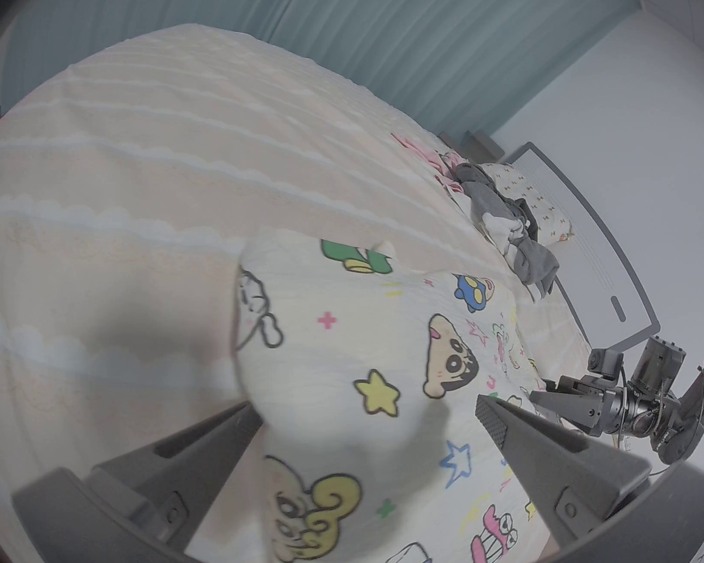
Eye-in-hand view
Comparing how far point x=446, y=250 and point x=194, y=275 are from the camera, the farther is point x=446, y=250.
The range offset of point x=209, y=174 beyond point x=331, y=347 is 0.058 metres.
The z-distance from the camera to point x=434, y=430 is 0.082 metres.
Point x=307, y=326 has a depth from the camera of 0.090 metres.
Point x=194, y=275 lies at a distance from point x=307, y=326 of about 0.073 metres.
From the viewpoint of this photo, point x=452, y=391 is 0.097 metres away.
